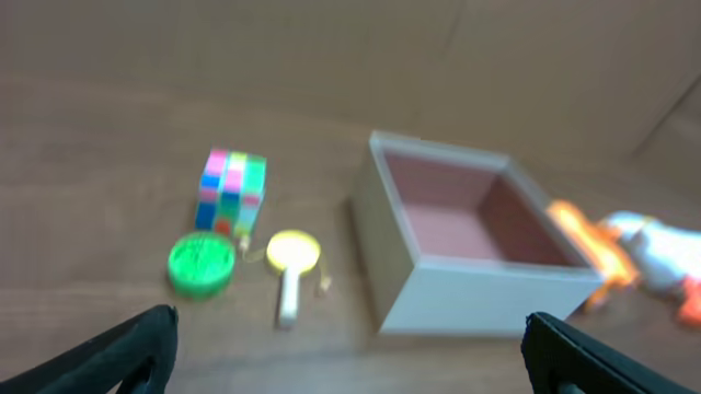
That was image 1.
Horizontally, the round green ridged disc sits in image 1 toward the left.
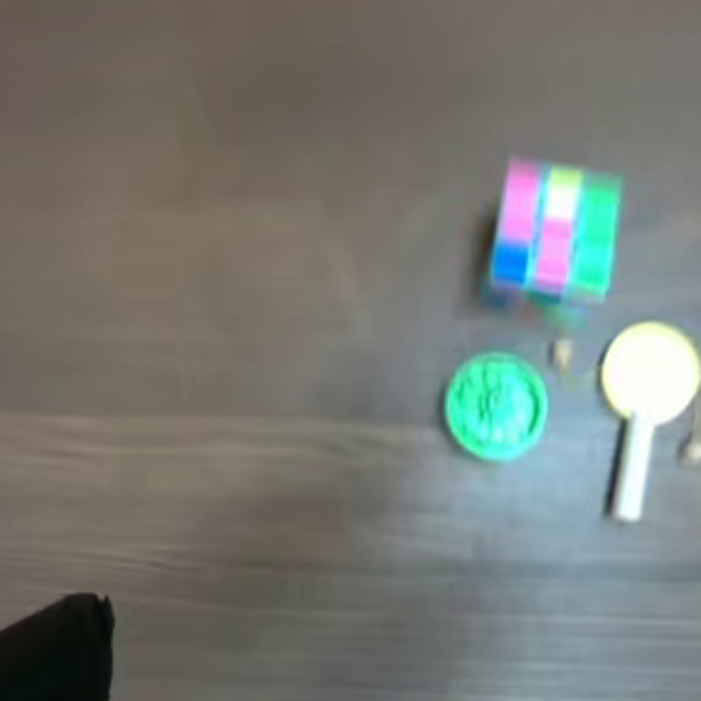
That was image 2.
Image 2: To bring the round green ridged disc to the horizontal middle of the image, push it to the left.
